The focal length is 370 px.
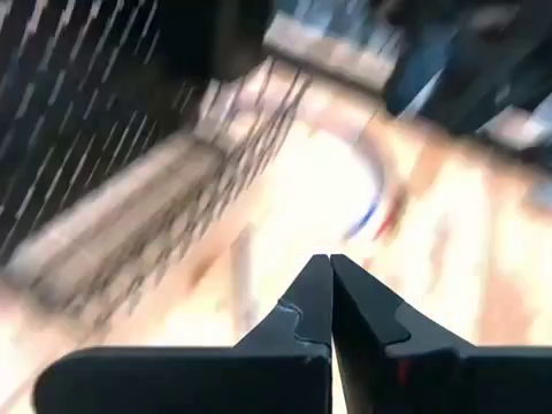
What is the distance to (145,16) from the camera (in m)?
0.324

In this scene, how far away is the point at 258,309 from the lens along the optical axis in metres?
0.327

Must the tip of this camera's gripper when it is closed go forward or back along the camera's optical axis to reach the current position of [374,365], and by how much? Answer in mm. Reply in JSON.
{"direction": "back", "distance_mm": 44}

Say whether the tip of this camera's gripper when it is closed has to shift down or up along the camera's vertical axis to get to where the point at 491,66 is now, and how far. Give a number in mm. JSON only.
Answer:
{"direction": "up", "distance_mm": 91}

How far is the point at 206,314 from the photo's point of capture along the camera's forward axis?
31.7 centimetres

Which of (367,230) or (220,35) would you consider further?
(367,230)

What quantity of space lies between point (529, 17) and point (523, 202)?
41.3 cm

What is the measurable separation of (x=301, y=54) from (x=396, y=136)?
0.864ft

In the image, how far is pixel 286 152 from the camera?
495 mm

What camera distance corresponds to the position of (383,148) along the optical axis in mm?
541

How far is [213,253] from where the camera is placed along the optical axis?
36.1 centimetres

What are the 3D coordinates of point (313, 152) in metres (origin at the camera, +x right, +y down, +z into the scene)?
(0.051, -0.074, 0.504)

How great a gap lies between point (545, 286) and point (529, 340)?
0.088 meters

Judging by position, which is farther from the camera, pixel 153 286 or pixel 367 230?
pixel 367 230

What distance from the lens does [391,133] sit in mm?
574

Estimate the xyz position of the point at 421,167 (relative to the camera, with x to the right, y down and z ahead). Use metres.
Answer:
(0.209, -0.057, 0.523)

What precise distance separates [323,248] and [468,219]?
0.210m

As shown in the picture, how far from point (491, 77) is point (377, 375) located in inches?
6.96

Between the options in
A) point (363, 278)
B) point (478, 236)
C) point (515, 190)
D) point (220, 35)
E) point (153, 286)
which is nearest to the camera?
point (363, 278)

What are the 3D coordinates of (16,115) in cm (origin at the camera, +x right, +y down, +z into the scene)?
(-17.7, -6.2, 26.3)

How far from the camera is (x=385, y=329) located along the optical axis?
0.063m

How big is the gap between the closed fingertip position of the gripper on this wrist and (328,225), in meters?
0.306

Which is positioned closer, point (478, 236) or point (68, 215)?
point (68, 215)

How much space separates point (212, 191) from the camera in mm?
420

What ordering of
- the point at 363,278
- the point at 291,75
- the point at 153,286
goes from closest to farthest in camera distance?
the point at 363,278
the point at 153,286
the point at 291,75

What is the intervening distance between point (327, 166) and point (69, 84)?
0.302 meters

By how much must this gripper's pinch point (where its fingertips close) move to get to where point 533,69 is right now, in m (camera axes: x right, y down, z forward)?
(0.121, -0.094, 0.082)
